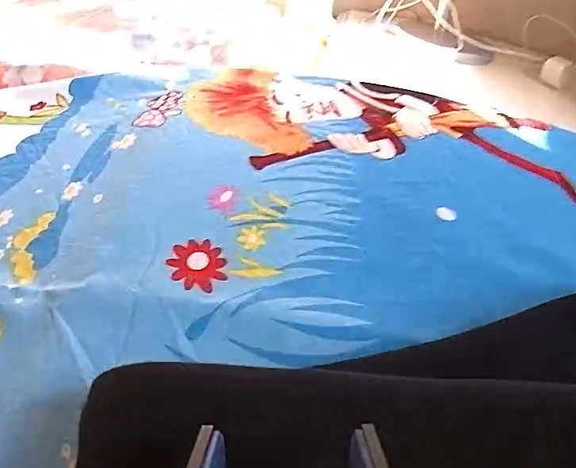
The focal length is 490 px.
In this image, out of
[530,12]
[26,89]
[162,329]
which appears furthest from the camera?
[530,12]

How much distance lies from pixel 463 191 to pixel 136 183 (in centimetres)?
22.2

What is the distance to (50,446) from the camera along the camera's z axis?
0.582 ft

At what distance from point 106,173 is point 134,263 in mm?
106

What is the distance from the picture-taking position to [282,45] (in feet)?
1.916

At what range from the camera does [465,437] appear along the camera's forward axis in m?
0.146

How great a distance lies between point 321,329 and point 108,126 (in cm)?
26.6

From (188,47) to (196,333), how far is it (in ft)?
1.189

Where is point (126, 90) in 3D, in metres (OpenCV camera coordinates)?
(-0.148, -0.139, 0.431)

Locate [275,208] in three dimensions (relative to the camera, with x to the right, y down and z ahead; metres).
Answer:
(-0.007, -0.016, 0.299)

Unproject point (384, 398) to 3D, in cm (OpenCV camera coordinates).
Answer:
(3.2, 5.4, 15.4)

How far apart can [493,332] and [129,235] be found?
203 mm

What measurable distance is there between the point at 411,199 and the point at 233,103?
0.567ft

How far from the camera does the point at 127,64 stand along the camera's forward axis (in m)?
0.463

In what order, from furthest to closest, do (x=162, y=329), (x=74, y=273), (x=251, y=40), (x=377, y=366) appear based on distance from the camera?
(x=251, y=40)
(x=74, y=273)
(x=162, y=329)
(x=377, y=366)

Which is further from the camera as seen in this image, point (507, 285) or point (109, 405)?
point (507, 285)

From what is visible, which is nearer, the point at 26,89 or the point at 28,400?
the point at 28,400

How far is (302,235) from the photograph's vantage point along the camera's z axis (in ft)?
0.921

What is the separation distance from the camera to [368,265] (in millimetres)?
266

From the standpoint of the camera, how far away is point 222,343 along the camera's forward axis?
0.221 meters

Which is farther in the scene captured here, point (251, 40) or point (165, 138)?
point (251, 40)

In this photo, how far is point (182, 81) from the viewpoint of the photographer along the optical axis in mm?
435

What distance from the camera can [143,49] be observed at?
1.558 feet
